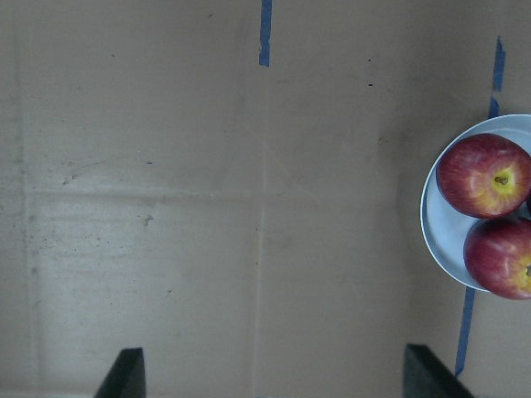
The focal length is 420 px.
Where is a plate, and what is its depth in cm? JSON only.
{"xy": [446, 226], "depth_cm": 44.8}
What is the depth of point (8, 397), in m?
0.488
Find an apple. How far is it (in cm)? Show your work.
Pixel: (482, 175)
Endpoints: (483, 134), (483, 218)
Size in pixels = 218 − 134 = 84 px
Physical size ≈ 7.7 cm
Depth = focal length × physical size / size in pixels = 420 × 7.7 / 84 = 38.5 cm
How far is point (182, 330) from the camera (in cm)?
47.3
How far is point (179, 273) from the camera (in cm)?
46.2
